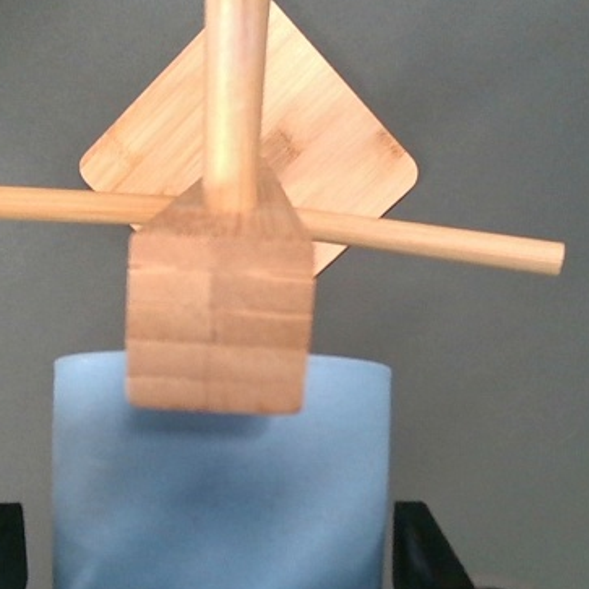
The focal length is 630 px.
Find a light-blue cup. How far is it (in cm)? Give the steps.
Pixel: (221, 536)
Edge pixels: (54, 520), (385, 520)
Apparent size = 385 − 54 = 331 px
True size ≈ 7.1 cm
Distance from the camera = focal length × true size / apparent size = 630 × 7.1 / 331 = 13.5 cm
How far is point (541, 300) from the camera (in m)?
0.435
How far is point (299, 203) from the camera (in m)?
0.422
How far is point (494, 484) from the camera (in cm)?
47.0
